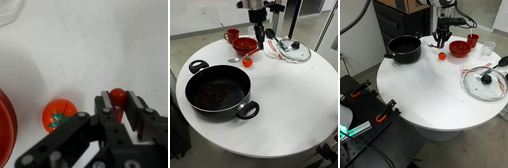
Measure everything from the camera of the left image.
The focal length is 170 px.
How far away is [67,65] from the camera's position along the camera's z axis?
0.29 meters

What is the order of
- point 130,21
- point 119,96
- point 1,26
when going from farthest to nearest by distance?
point 130,21 > point 1,26 > point 119,96

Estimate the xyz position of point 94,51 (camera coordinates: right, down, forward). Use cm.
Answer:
(1.9, -5.6, 29.4)

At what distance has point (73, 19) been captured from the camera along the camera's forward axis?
27.9 centimetres

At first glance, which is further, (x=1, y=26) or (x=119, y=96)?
(x=1, y=26)

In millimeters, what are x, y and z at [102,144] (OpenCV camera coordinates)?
(12, 40, 112)

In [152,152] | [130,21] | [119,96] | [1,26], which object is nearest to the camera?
[152,152]

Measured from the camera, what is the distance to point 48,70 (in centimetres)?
28.9

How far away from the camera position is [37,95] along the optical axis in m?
0.29

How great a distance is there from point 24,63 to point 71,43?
84 millimetres

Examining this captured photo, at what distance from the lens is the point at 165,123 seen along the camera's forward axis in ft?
0.39

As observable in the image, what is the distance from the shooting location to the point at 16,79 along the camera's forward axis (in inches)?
11.23

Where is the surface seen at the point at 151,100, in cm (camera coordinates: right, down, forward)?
(13.0, 3.1, 32.8)

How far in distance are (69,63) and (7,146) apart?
0.15 meters

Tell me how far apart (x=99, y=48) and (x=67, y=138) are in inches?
8.68

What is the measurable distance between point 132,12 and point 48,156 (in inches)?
10.95

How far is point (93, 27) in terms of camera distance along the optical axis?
0.29m

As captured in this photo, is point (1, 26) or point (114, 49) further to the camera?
point (114, 49)

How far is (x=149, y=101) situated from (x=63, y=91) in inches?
6.48

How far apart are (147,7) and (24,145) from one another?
1.072 feet

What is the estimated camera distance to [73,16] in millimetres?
278

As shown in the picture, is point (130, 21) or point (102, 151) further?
point (130, 21)

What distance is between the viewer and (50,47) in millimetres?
282
